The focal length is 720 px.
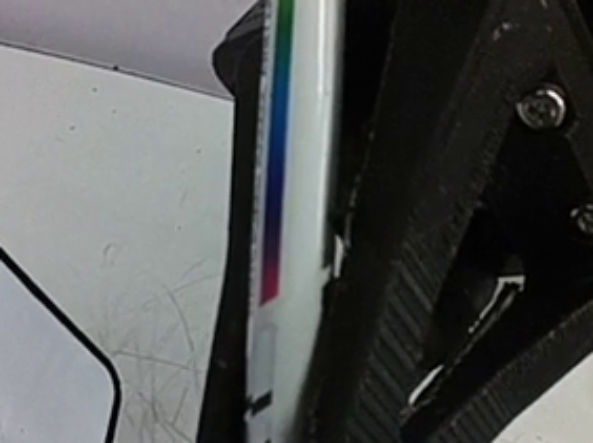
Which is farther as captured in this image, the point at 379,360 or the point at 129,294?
the point at 129,294

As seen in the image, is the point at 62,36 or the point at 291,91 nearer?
the point at 291,91

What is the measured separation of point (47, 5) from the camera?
772mm

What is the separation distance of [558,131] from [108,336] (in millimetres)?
424

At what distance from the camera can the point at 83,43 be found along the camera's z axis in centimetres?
79.1

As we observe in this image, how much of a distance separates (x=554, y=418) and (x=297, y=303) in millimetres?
452

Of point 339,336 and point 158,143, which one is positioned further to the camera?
point 158,143

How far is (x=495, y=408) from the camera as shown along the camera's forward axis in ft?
0.299

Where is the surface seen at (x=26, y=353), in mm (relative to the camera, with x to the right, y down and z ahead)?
(-137, 66, 341)

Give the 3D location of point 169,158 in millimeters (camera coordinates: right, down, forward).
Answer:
(-115, -58, 641)

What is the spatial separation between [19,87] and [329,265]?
2.296 ft

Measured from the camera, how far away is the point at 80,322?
0.481 m

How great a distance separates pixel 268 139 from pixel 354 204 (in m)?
0.013

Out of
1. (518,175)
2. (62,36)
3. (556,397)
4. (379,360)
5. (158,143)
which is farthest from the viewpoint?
(62,36)

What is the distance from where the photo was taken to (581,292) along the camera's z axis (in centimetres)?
10.4

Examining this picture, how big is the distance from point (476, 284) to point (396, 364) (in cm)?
5.6

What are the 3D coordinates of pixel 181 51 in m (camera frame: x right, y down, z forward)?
(-0.123, -0.186, 0.758)

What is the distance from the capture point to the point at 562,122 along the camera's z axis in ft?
0.313

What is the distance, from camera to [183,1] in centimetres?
72.0

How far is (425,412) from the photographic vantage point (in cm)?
8.8

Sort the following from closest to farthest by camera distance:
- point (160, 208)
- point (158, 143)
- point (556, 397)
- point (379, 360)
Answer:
point (379, 360) → point (556, 397) → point (160, 208) → point (158, 143)

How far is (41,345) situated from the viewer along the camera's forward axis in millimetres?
355

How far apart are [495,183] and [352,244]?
1.27 inches
